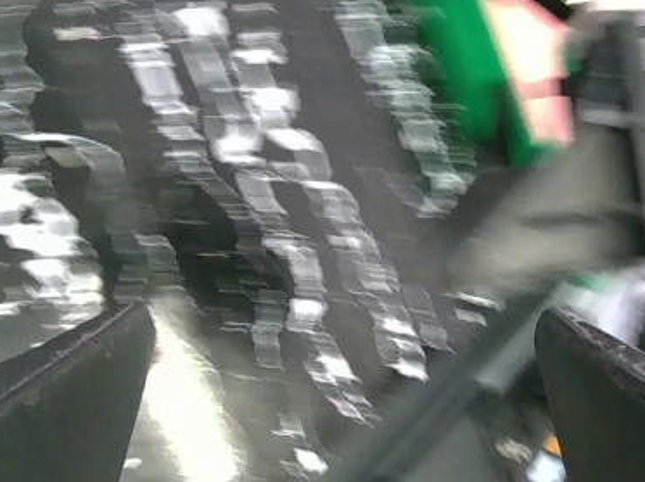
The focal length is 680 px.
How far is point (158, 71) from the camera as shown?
36.8 centimetres

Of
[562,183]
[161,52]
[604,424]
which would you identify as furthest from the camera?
[161,52]

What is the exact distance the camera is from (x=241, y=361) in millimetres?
357

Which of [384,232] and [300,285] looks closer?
[300,285]

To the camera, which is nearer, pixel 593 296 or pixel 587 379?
pixel 587 379

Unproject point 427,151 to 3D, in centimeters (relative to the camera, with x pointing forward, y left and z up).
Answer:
(53.0, -8.4, 7.1)

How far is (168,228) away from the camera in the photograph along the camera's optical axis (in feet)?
1.139

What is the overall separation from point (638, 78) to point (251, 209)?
0.216 m

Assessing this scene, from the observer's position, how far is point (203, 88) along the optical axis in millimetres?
387

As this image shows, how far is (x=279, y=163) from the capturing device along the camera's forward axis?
413mm

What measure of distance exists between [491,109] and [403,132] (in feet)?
0.278

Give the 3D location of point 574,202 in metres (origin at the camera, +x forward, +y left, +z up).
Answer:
(0.265, -0.101, 0.015)

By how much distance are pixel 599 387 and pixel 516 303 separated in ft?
1.534

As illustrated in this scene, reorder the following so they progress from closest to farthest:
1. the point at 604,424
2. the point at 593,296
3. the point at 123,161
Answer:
the point at 604,424, the point at 123,161, the point at 593,296

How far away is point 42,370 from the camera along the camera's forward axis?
0.106 meters

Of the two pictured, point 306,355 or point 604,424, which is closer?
point 604,424

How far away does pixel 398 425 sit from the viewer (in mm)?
429

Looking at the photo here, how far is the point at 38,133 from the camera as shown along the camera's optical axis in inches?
12.30

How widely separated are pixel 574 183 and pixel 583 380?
0.160 meters

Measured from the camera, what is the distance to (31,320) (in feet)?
0.948

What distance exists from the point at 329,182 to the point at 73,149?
170mm

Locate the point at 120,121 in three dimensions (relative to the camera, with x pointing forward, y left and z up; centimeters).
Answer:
(34.4, 10.2, 6.0)
